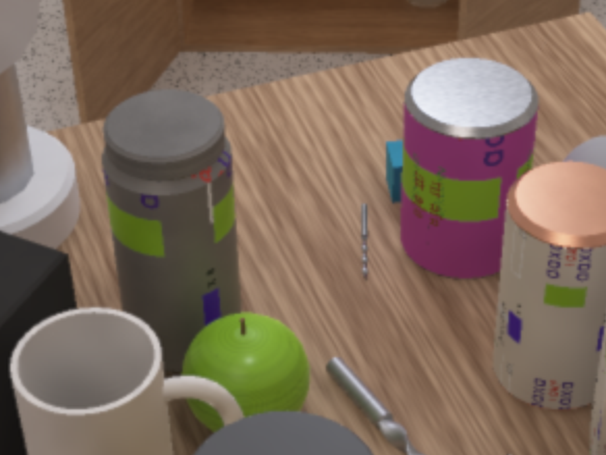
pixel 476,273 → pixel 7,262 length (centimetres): 28
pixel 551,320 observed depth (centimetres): 76
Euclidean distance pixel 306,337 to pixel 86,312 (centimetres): 18
